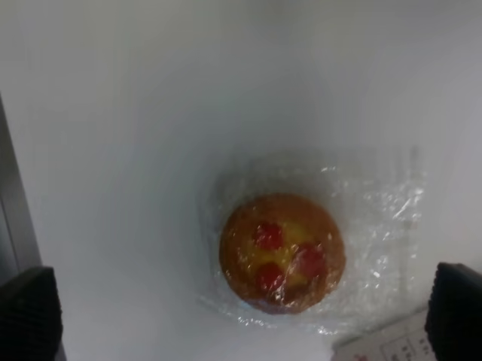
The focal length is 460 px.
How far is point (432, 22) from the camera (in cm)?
25.8
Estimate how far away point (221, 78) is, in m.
0.27
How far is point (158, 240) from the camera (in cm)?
29.5
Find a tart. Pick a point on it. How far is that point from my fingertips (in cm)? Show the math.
Where the fingertips would meet: at (252, 294), depth ≈ 12.0 cm
Tart: at (282, 252), depth ≈ 25.7 cm
Ahead = object depth − fingertip depth = 25.7 − 12.0 = 13.7 cm
Right of the fingertips ≈ 2.0 cm
Down from the fingertips ≈ 1.0 cm
Straight-line distance = √(ahead² + right² + down²) = √(13.7² + 2.0² + 1.0²) = 13.9 cm
